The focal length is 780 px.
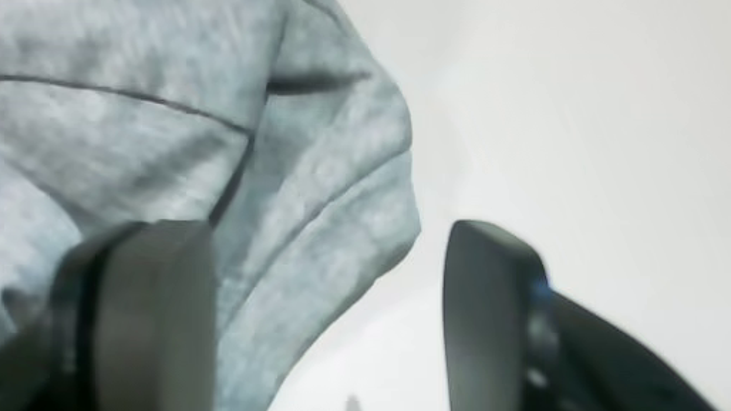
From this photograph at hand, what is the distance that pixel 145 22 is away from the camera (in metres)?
0.152

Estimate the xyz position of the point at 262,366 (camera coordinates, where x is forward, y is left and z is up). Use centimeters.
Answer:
(15.8, 2.1, -3.3)

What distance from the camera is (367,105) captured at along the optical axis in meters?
0.170

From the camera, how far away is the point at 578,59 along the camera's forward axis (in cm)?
19.4

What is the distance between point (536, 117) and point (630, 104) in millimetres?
25

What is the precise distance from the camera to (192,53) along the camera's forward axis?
153mm

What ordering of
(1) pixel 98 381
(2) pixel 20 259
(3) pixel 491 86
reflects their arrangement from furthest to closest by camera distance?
(3) pixel 491 86 → (2) pixel 20 259 → (1) pixel 98 381

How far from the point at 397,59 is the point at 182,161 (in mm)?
59

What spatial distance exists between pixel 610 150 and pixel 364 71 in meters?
0.062

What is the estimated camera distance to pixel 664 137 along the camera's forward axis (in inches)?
7.54

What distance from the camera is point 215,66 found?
0.153 m

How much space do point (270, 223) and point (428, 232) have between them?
35mm

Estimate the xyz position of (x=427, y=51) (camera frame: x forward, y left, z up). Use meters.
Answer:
(0.188, -0.014, 0.035)

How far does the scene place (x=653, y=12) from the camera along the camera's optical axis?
0.202 m

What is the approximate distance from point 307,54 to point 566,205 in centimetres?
6.7

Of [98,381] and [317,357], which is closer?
[98,381]

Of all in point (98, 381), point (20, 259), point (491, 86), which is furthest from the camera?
point (491, 86)

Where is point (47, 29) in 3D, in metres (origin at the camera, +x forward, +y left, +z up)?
(0.149, 0.058, 0.031)

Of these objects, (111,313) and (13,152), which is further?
(13,152)

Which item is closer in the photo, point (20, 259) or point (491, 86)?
point (20, 259)

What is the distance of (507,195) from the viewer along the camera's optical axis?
0.591 ft

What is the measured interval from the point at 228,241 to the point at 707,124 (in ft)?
0.392

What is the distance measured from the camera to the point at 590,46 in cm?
19.6
